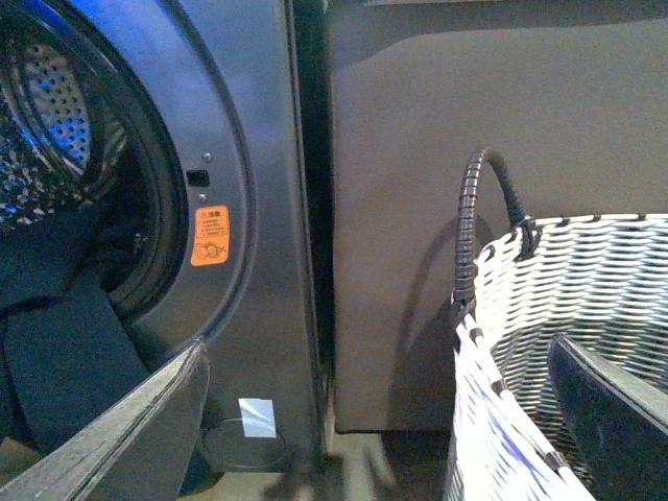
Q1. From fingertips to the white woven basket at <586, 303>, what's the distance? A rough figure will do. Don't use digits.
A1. Forty-one centimetres

